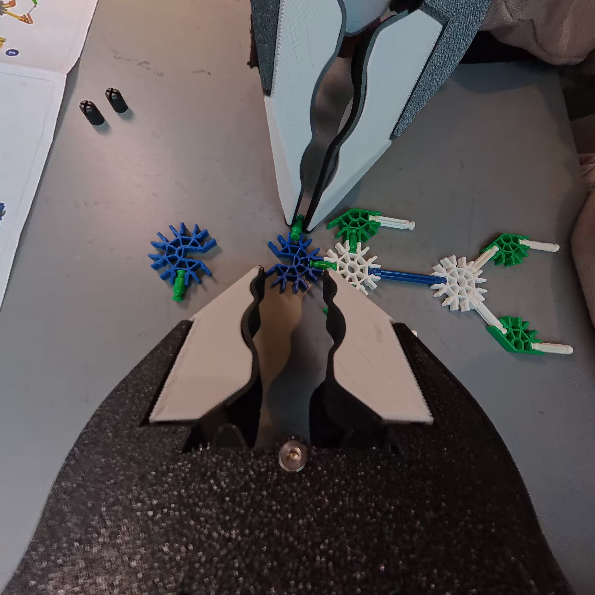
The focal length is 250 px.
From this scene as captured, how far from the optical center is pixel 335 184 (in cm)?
13.5

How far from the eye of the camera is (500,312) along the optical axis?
174 mm

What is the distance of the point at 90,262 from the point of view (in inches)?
5.54

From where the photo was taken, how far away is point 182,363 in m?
0.077

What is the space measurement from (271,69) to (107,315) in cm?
14.4

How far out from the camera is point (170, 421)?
0.062m

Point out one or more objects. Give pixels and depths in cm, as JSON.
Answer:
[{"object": "blue rod", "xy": [405, 277], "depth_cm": 16.4}, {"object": "blue snowflake connector", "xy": [294, 262], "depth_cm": 15.7}, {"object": "green rod", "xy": [179, 286], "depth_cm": 13.9}]

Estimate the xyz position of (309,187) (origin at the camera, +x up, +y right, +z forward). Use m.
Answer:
(0.076, 0.008, 0.173)

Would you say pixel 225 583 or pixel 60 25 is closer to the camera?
pixel 225 583

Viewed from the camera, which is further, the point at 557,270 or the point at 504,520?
the point at 557,270

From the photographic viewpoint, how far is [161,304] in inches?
5.60

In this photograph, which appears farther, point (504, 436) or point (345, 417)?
point (504, 436)

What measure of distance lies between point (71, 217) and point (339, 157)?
0.509ft

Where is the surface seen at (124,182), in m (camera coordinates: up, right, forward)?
(0.071, -0.106, 0.153)

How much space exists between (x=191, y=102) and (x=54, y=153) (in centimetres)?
9.0

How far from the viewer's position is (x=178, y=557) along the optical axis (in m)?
0.039

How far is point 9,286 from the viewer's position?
132mm

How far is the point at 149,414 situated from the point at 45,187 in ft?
0.543
